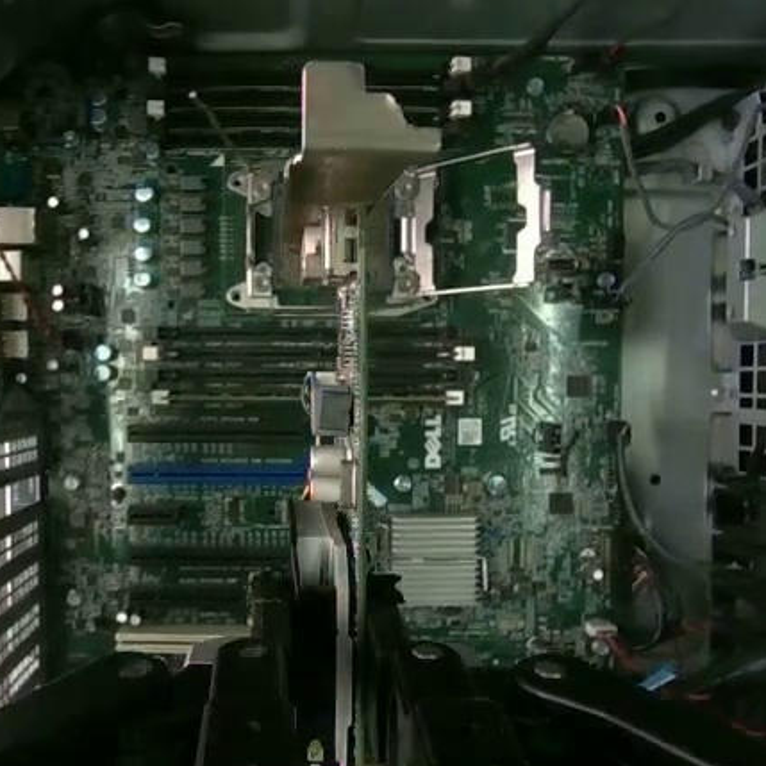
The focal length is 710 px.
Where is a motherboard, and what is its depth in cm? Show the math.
Position in the image: (188, 315)
Edge pixels: (10, 364), (619, 354)
Size in pixels = sqrt((619 - 10)**2 + (364 - 354)**2) = 609 px
True size ~ 29.9 cm
Distance from the camera = focal length * true size / size in pixels = 710 * 29.9 / 609 = 34.9 cm
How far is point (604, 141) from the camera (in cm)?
34.5
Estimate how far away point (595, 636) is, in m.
0.347
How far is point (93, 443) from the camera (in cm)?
35.3
